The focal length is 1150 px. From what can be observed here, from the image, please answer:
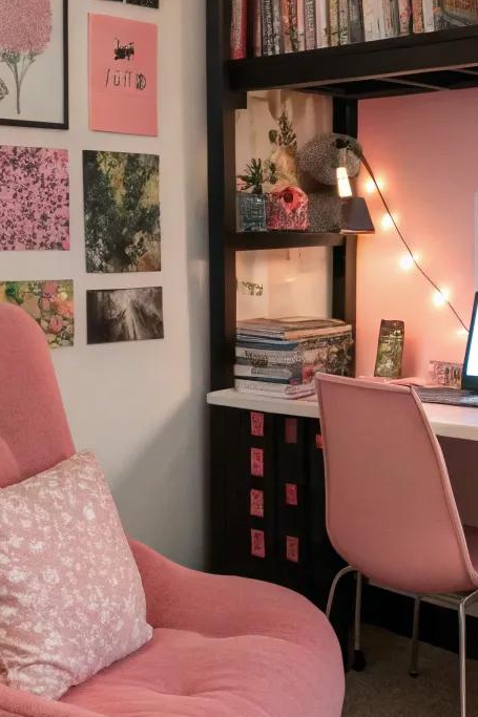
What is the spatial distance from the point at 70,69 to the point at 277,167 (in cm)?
74

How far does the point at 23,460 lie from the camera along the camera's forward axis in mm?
2329

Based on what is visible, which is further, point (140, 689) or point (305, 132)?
point (305, 132)

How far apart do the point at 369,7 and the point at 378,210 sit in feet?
2.27

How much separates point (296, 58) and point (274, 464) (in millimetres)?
1051

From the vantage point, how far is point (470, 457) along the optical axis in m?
3.20

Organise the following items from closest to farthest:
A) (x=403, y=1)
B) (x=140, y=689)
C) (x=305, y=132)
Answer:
(x=140, y=689) → (x=403, y=1) → (x=305, y=132)

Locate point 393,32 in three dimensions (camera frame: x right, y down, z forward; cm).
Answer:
(38, -80, 277)

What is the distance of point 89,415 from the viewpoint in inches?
114

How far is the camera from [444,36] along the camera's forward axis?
103 inches

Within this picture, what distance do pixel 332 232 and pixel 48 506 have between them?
1439 millimetres

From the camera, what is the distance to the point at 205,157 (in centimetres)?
313

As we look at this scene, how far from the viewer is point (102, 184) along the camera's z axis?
286 centimetres

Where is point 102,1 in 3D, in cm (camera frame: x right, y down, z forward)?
(-34, -88, 283)

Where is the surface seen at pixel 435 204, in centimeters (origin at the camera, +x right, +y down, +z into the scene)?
(55, -43, 321)

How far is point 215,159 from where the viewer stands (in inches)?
121

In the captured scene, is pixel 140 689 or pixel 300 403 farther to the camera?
pixel 300 403

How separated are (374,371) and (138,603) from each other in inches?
53.0

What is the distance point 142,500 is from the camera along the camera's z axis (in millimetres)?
3038

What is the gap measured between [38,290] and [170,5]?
86cm

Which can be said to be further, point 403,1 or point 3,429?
point 403,1

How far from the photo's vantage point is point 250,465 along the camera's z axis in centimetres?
307

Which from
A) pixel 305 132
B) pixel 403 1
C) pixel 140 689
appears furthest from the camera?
pixel 305 132
